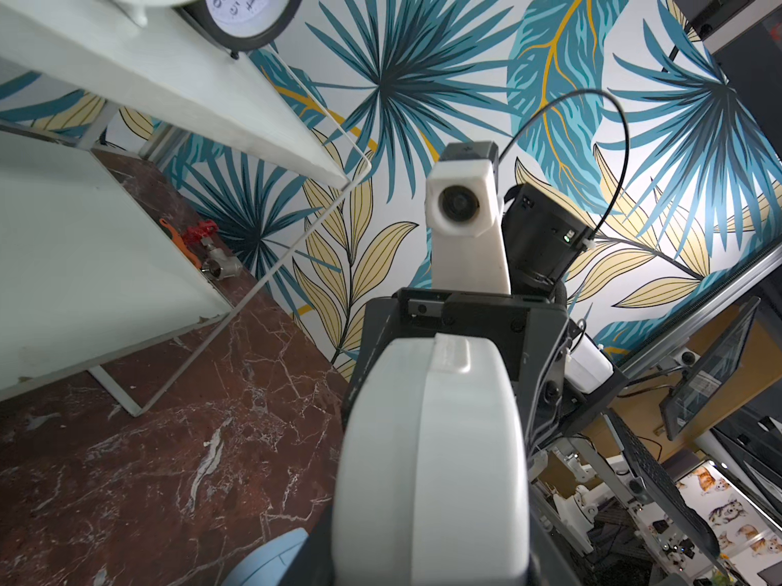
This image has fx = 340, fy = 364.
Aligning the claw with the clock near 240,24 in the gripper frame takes 12.3 centimetres to the left and 14.1 centimetres up.
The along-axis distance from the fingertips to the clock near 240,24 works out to 22.1 centimetres.
